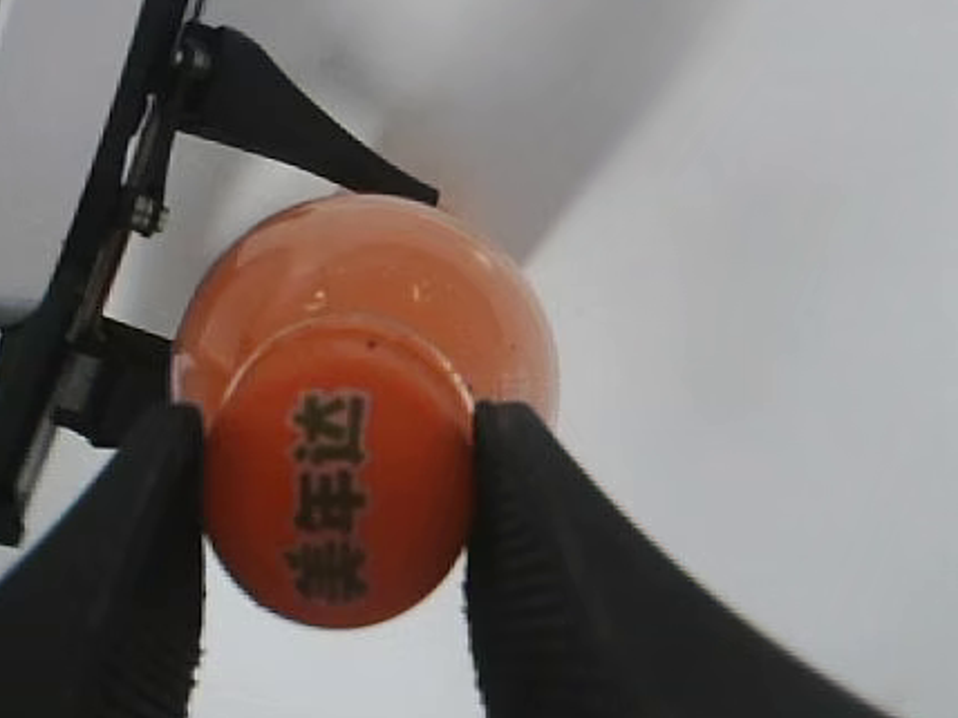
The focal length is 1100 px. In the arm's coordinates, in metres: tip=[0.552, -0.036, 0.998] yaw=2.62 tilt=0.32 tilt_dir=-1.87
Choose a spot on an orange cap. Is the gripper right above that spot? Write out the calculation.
Orange cap: pixel (336, 477)
Spot straight below the gripper: (341, 491)
Offset right in the image ≈ 0.001 m
Offset up in the image ≈ 0.005 m
Image right, in the arm's axes = (cos(yaw), sin(yaw)) = (cos(2.62), sin(2.62)) = (-0.867, 0.498)
Image up, in the arm's axes = (-sin(yaw), cos(yaw)) = (-0.498, -0.867)
Move = offset right × image right + offset up × image up = 0.001 × (-0.867, 0.498) + 0.005 × (-0.498, -0.867) = (-0.003, -0.004) m
Goal = tip + move = (0.552, -0.036) + (-0.003, -0.004) = (0.549, -0.040) m
Distance to move = √((-0.003)² + (-0.004)²) = 0.005 m
Lined up (within 0.02 m)? 0.005 < 0.02, so yes
